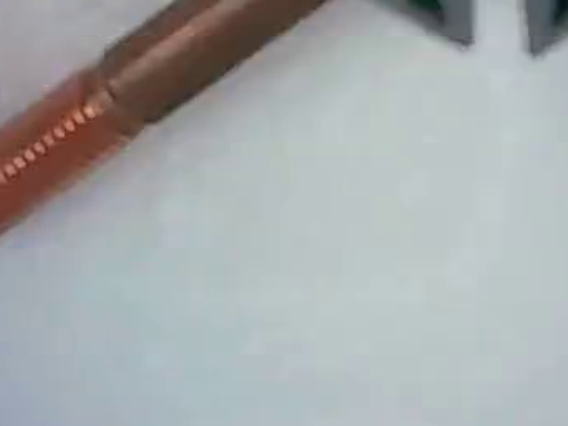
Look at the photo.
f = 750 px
What's the camera depth reading for point (108,236)?
1: 8.4 centimeters
2: 18.2 centimeters
2
I'd like the distance from the camera to point (563,261).
1: 18.8 centimeters
2: 4.3 centimeters
3: 9.0 centimeters
4: 39.4 centimeters
1
Give me the depth of point (32,360).
1: 16.8 centimeters
2: 33.6 centimeters
1
Which is the closer of the two, point (173,413) or point (274,95)?
1: point (274,95)
2: point (173,413)
2
the depth at point (163,416)?
1: 8.5 centimeters
2: 16.6 centimeters
3: 32.4 centimeters
2
